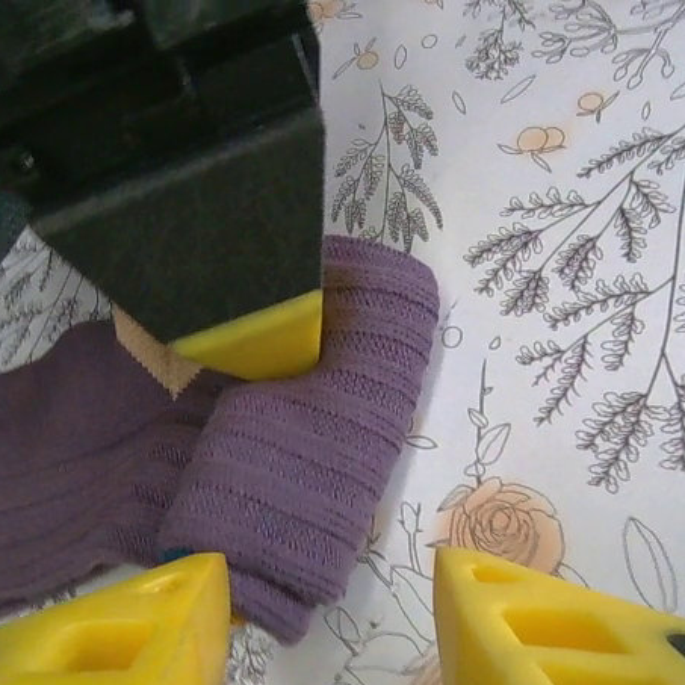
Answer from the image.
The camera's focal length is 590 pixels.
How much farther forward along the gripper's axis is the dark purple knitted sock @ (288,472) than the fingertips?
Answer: 3.3 centimeters
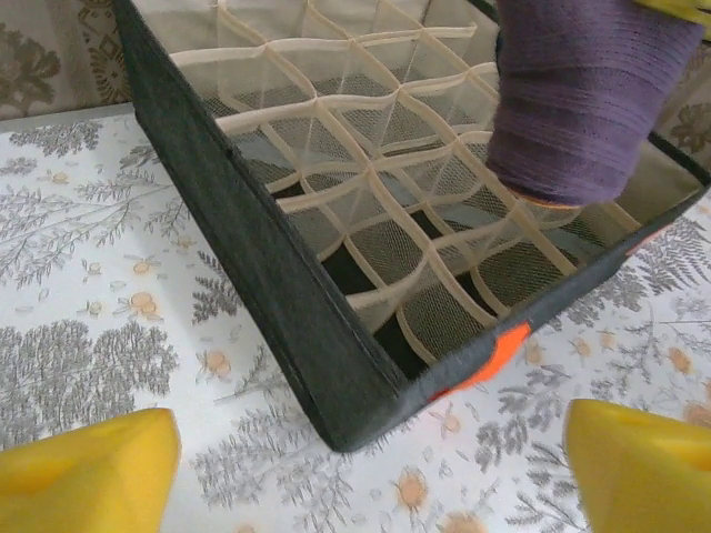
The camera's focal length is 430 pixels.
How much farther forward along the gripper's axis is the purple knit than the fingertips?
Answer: 7.3 centimeters
